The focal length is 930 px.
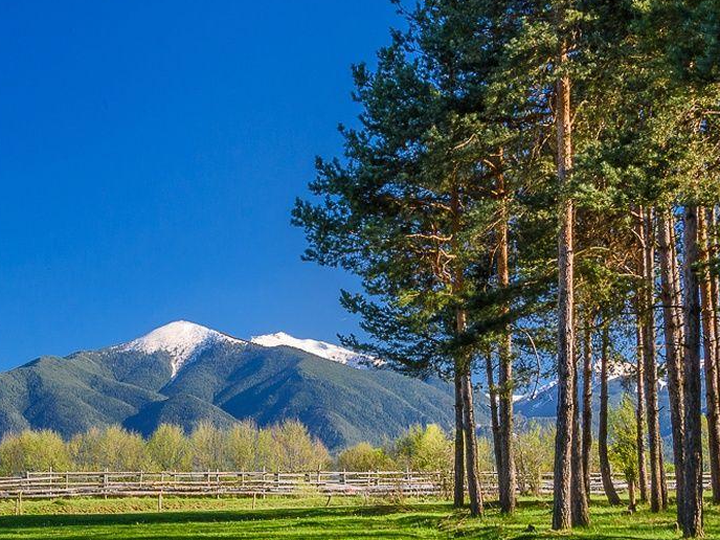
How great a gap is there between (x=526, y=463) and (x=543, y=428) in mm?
17280

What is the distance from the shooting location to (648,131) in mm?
17867

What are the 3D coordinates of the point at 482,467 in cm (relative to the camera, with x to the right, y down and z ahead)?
(736, 1285, 6288)

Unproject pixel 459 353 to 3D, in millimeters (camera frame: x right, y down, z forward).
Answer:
(2490, 2354, 26907)

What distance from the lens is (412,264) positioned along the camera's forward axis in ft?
103

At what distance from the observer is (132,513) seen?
38.7 m

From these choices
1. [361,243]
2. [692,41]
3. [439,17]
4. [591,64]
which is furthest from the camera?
[361,243]

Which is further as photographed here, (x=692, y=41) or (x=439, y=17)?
(x=439, y=17)

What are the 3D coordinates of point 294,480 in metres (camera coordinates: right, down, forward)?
(-3.66, 11.45, 50.28)

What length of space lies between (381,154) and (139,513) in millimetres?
19632

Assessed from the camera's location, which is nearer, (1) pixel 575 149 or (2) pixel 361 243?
(1) pixel 575 149

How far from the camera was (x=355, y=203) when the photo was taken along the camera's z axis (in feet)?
96.2

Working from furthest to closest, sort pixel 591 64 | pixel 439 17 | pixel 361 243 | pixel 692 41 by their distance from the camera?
pixel 361 243 > pixel 439 17 > pixel 591 64 > pixel 692 41

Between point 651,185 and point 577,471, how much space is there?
29.4 feet

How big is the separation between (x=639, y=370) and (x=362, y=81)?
11.6 m

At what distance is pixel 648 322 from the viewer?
26.5 metres

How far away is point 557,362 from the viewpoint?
23613 millimetres

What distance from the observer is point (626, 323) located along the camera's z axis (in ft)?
101

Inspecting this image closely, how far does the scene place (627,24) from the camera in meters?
15.6

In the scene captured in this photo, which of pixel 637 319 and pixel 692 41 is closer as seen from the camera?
pixel 692 41

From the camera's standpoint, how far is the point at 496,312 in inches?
1014

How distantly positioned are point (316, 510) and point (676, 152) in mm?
25250

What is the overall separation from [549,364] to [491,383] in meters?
1.93
